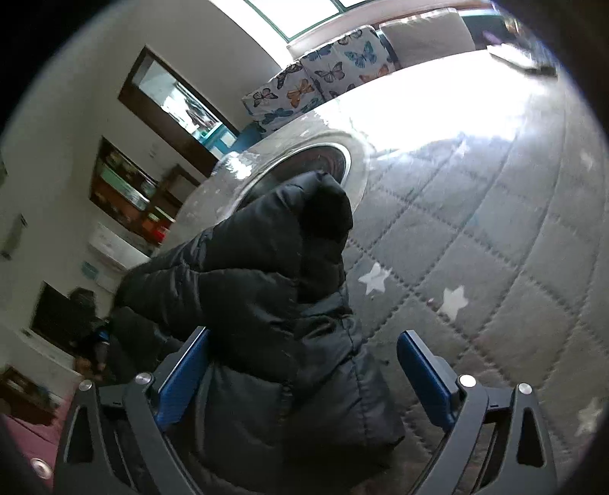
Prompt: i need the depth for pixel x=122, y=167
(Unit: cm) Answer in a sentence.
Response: From the lens, pixel x=122, y=167 is about 219.8 centimeters away.

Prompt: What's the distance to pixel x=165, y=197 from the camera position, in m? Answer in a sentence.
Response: Pixel x=165, y=197 appears at a camera distance of 2.477 meters.

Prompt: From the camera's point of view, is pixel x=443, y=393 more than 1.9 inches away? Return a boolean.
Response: true

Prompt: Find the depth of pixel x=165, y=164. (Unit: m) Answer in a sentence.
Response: Pixel x=165, y=164 has a depth from the camera of 2.173 meters.

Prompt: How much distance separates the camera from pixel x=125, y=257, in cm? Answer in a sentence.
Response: The z-distance from the camera to pixel x=125, y=257 is 289.8 centimeters.

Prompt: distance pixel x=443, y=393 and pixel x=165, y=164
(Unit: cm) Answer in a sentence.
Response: The distance from pixel x=443, y=393 to pixel x=165, y=164 is 299.2 centimeters.

